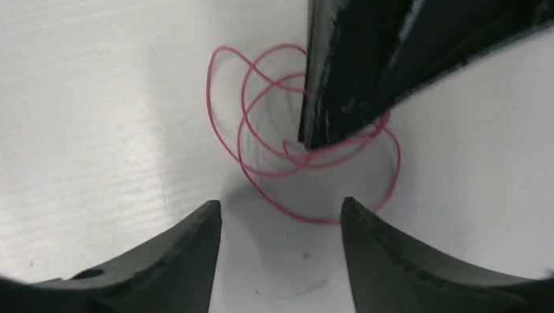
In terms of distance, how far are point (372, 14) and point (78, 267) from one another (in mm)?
165

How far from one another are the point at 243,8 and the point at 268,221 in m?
0.092

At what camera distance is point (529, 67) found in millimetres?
145

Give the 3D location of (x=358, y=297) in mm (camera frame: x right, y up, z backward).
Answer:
(28, -48, -115)

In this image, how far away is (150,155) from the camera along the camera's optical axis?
152 mm

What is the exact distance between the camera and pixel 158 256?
85 mm

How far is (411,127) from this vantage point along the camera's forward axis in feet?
0.490

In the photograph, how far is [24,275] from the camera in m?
0.162

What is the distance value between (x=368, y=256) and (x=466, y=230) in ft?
0.265

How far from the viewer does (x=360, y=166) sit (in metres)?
0.152

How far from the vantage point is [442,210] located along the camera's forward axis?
15.5 centimetres

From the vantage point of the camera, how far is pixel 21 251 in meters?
0.160

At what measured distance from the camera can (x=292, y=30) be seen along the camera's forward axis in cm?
14.4

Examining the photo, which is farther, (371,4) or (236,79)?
(236,79)

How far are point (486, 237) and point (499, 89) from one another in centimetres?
6.8

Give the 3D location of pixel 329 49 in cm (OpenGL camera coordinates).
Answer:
(1.6, 3.3, -10.6)

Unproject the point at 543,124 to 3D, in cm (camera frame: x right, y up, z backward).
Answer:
(11.8, 1.4, -14.9)

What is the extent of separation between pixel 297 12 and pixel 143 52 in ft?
0.219

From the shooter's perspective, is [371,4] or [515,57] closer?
[371,4]

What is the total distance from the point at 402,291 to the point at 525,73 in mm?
126
